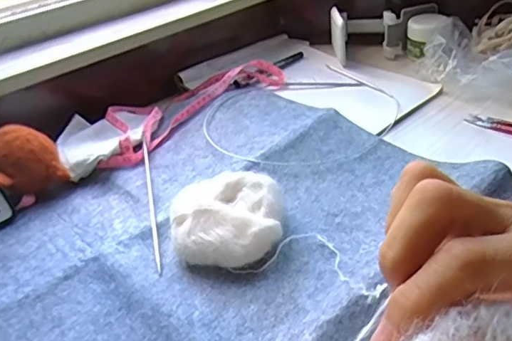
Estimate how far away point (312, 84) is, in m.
0.641
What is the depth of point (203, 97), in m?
0.654
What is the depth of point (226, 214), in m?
0.436
